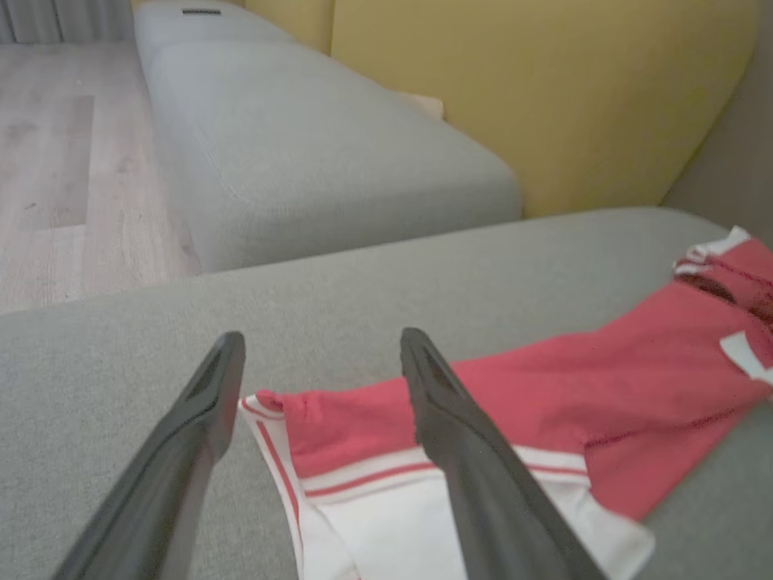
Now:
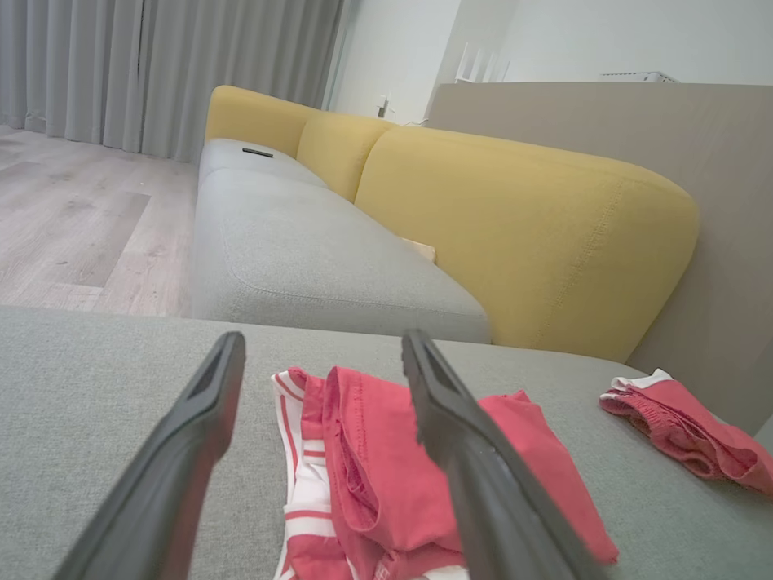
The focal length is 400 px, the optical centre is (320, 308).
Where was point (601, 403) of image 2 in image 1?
[676, 278]
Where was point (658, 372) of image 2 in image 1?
[735, 230]
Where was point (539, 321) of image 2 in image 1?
[576, 175]
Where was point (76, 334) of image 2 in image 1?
[103, 343]
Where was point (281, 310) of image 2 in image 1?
[299, 227]
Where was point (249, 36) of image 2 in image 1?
out of view
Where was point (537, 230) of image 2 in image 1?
[572, 63]
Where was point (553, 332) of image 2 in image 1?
[592, 184]
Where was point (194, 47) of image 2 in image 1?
out of view
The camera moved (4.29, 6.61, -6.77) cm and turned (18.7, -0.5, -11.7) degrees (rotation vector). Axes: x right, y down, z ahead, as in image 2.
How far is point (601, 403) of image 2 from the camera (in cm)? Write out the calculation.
Match in image 1: (676, 278)
Lens distortion: too large to triangulate
Estimated depth ≈ 45.1 cm
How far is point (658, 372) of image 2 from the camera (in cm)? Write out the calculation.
Match in image 1: (735, 230)
Lens distortion: too large to triangulate
Estimated depth ≈ 46.1 cm
